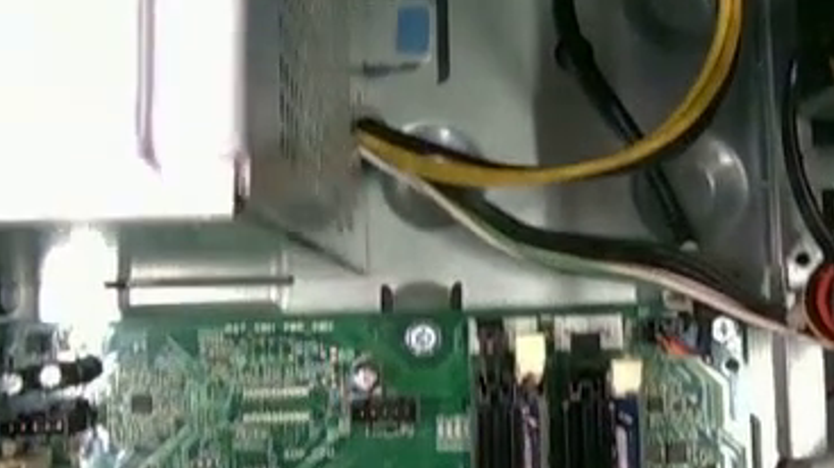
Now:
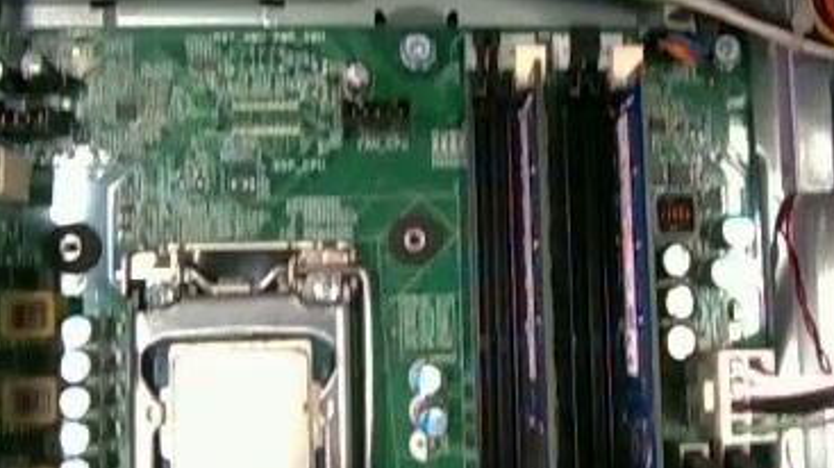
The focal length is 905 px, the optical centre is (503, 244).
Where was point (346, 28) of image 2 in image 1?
[353, 315]
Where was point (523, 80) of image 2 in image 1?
[524, 373]
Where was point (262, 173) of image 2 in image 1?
[273, 462]
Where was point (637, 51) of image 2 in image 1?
[635, 364]
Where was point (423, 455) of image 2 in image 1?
out of view
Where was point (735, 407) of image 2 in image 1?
out of view
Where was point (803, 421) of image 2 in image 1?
out of view
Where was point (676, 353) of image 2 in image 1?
out of view
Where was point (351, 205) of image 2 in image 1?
out of view
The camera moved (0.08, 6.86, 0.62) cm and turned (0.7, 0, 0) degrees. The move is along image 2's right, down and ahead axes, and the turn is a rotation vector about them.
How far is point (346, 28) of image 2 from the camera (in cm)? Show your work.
Same point in image 1: (353, 315)
Lens distortion: small
Without the rotation = (353, 315) rotated by (-0.7, 0, 0) degrees = (353, 326)
Parallax in y = 326 − 28 = 298 px
Pixels from centre = 326 − 244 = 82 px
Depth = (focal length × move down − pixels from centre × move ahead) / parallax = (905 × 6.86 − 82 × 0.62) / 298 = (6208.3 − 50.84) / 298 = 6157.46 / 298 = 20.7 cm
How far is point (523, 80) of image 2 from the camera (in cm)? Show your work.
Same point in image 1: (524, 373)
Lens distortion: small
Without the rotation = (524, 373) rotated by (-0.7, 0, 0) degrees = (524, 384)
Parallax in y = 384 − 80 = 304 px
Pixels from centre = 384 − 244 = 140 px
Depth = (focal length × move down − pixels from centre × move ahead) / parallax = (905 × 6.86 − 140 × 0.62) / 304 = (6208.3 − 86.8) / 304 = 6121.5 / 304 = 20.1 cm
